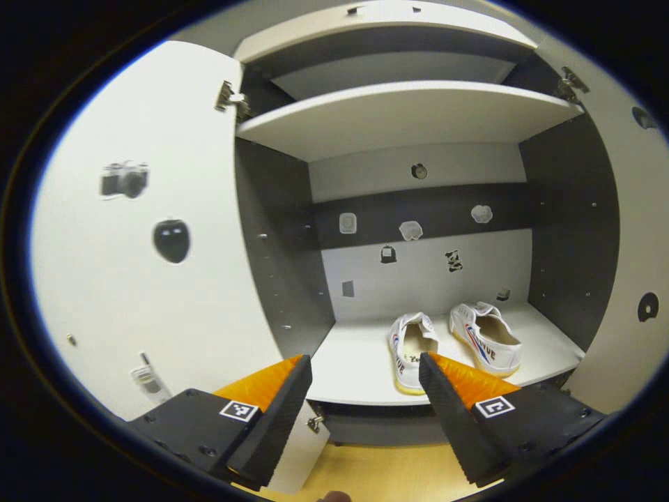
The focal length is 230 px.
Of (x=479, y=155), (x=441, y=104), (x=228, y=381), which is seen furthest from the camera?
(x=479, y=155)

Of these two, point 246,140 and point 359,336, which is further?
point 359,336

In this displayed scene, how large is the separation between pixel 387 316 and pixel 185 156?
522 mm

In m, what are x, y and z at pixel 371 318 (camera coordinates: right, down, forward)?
(0.089, 0.188, 0.519)

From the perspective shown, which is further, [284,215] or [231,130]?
[284,215]

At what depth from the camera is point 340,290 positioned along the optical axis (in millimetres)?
528

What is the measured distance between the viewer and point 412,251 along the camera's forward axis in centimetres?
45.7

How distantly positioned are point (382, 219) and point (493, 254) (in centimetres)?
26.3

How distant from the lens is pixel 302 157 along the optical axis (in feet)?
1.412

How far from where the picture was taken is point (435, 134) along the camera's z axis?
0.331 meters

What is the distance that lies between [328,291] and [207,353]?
0.385m

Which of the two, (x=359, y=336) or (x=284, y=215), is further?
(x=359, y=336)

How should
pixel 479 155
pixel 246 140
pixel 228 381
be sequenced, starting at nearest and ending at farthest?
pixel 228 381, pixel 246 140, pixel 479 155

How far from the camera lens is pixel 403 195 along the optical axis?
437mm

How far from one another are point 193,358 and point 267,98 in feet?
1.384

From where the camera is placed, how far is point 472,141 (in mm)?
352

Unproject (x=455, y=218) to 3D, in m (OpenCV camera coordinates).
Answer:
(0.250, -0.078, 0.411)

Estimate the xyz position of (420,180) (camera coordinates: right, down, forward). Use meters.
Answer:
(0.176, -0.167, 0.418)

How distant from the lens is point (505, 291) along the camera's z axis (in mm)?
398

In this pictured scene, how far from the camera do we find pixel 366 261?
1.619 feet

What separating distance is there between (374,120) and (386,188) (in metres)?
0.191

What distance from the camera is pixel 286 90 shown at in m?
0.338

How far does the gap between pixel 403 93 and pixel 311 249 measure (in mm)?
367
